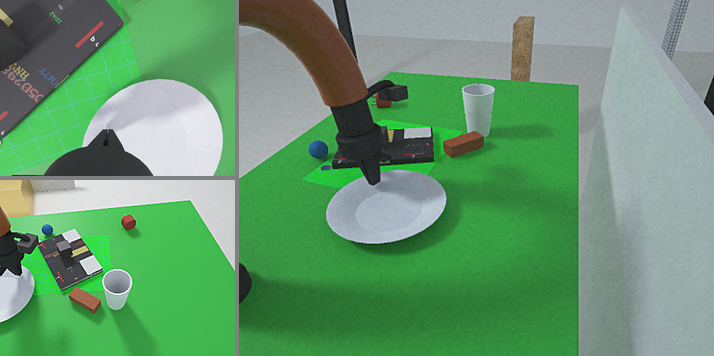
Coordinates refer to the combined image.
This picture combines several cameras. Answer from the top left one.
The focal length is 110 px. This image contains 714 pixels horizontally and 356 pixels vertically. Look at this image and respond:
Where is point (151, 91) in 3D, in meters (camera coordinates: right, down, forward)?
(0.045, 0.005, 0.147)

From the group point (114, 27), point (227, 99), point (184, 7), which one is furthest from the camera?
point (227, 99)

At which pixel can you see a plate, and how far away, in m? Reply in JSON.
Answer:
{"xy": [163, 127], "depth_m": 0.168}

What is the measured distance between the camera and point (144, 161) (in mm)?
170

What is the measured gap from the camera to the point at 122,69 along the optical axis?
154 millimetres

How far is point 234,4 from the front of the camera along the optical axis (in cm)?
16.5

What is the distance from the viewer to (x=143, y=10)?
15.0 cm

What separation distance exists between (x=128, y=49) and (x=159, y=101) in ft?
0.280

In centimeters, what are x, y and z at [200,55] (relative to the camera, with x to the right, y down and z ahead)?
(12.5, -4.9, 16.7)

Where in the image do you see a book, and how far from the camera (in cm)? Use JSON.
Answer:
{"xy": [51, 49], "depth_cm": 12.8}

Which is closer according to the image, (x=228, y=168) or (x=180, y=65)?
(x=180, y=65)

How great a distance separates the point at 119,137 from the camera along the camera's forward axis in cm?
16.1

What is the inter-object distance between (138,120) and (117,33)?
0.409 ft

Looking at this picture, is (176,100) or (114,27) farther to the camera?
(176,100)

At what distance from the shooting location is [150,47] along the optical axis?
15.6cm

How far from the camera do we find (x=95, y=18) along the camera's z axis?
0.130m

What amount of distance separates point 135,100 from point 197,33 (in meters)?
0.135

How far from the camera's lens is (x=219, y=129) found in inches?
6.30

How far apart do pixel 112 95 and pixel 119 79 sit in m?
0.025
